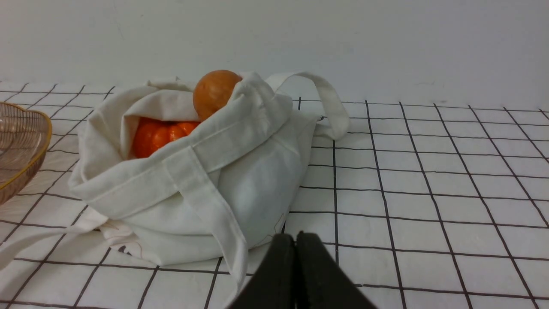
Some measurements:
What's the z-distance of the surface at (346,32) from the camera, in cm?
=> It's 51.2 cm away.
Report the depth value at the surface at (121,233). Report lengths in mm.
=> The depth is 329 mm.
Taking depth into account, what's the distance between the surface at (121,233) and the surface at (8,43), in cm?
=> It comes to 42.5 cm.
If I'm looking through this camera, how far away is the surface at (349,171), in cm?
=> The depth is 41.6 cm.
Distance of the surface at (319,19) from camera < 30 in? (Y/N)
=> Y
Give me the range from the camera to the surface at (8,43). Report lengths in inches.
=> Somewhere near 22.4 in.
